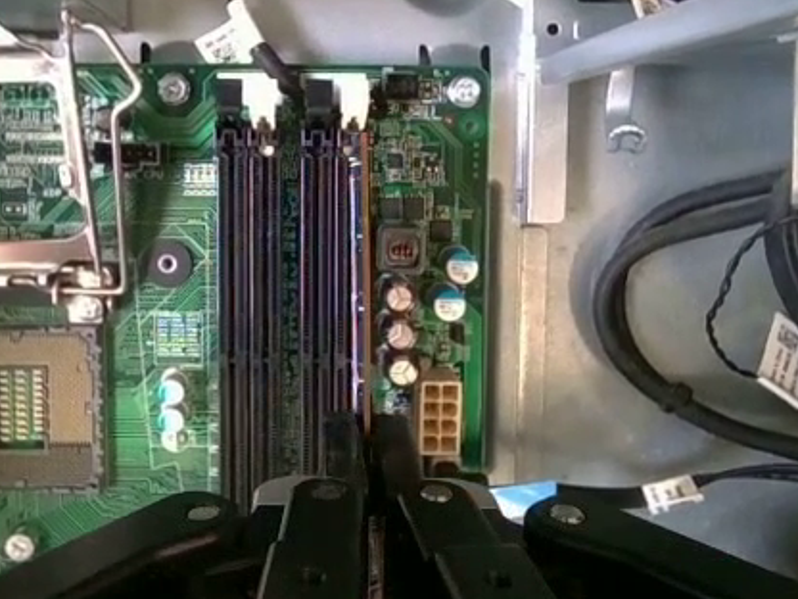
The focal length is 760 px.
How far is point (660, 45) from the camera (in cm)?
12.8
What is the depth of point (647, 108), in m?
0.206
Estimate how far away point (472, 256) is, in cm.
18.7
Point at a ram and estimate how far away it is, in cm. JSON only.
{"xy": [365, 290], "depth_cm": 18.4}
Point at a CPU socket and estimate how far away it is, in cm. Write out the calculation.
Location: (16, 406)
Opposite edges: (18, 331), (22, 486)
Size in the image = √((22 - 18)² + (486 - 331)²) = 155 px
Physical size ≈ 4.0 cm
Distance from the camera = focal length × physical size / size in the image = 760 × 4.0 / 155 = 19.6 cm
